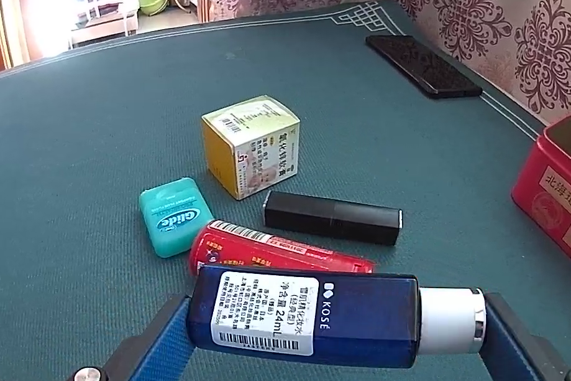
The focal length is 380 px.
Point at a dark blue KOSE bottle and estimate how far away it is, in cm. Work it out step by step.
Pixel: (302, 315)
Endpoints: (334, 364), (339, 272)
Size in pixels = sqrt((339 - 334)**2 + (364 - 272)**2) = 92 px
Physical size ~ 2.6 cm
Distance = focal length * physical size / size in pixels = 380 * 2.6 / 92 = 10.7 cm
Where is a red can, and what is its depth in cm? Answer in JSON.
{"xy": [222, 243], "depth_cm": 18.4}
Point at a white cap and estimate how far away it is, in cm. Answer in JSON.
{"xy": [454, 315], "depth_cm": 9.9}
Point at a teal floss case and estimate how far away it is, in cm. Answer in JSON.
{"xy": [174, 208], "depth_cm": 21.2}
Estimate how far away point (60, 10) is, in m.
2.094
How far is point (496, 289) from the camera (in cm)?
21.2
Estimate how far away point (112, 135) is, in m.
0.287
